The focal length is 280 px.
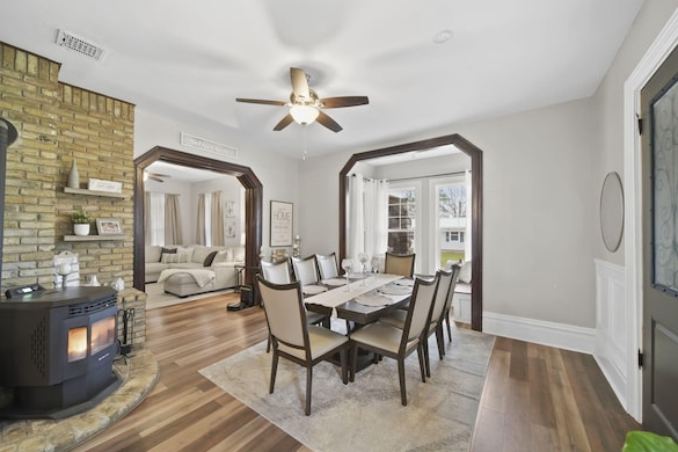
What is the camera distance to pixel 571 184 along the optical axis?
309 cm

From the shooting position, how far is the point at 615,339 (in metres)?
2.37

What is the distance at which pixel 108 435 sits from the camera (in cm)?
164

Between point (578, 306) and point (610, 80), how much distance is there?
2.14 metres

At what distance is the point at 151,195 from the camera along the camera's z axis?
24.8 ft

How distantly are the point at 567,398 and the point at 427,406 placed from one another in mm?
1084

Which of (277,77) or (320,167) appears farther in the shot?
(320,167)

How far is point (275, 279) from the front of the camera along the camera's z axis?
3052mm

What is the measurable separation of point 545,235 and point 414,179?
260 centimetres

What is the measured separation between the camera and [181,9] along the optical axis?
178 cm

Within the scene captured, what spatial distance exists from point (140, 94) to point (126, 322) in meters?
2.33

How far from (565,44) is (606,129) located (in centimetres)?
92

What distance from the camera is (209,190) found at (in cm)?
790

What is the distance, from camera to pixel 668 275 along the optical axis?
5.37 feet

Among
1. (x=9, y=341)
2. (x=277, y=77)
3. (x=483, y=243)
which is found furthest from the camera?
(x=483, y=243)

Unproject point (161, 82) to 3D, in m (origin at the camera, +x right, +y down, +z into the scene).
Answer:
(-1.70, -1.37, 2.63)

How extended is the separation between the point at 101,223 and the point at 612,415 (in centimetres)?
466

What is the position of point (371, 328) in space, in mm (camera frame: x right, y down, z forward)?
(267, 875, 2374)

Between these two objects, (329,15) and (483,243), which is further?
(483,243)

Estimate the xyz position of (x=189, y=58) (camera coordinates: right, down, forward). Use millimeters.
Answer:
(-1231, -1367, 2269)

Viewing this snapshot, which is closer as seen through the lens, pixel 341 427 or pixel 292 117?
pixel 341 427

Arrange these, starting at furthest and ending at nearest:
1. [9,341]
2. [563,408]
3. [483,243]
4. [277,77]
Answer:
1. [483,243]
2. [277,77]
3. [563,408]
4. [9,341]

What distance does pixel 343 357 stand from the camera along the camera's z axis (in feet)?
7.34
